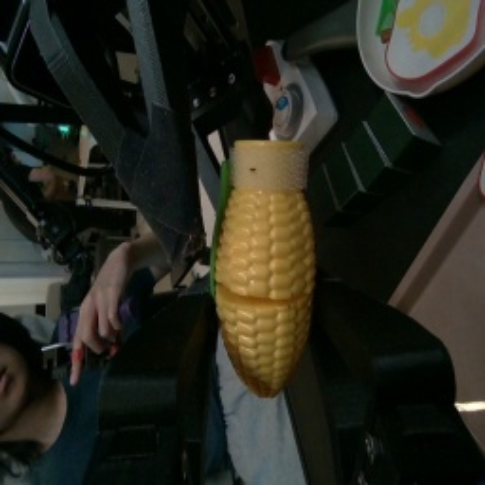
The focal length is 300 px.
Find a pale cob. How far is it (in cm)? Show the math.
Position in the image: (266, 266)
Edge pixels: (216, 269), (313, 269)
Size in pixels = 313 - 216 = 97 px
Real size: about 3.1 cm
Depth = focal length * real size / size in pixels = 300 * 3.1 / 97 = 9.6 cm
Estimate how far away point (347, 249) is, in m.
0.275
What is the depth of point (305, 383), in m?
0.321
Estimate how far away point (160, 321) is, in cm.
9.6
